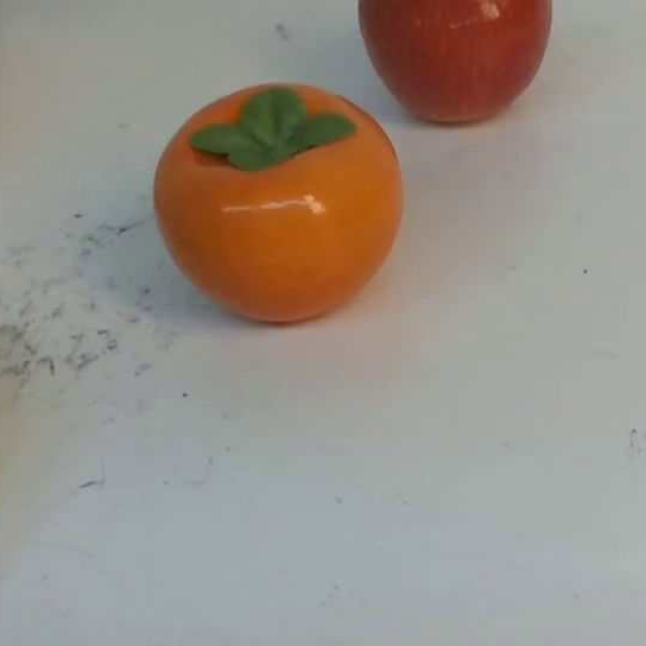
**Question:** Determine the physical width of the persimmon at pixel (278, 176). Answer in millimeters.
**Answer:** The persimmon at pixel (278, 176) measures 80 millimeters across.

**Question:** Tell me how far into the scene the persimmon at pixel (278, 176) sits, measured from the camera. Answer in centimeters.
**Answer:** The distance between the lens and the persimmon at pixel (278, 176) is 33.5 centimeters.

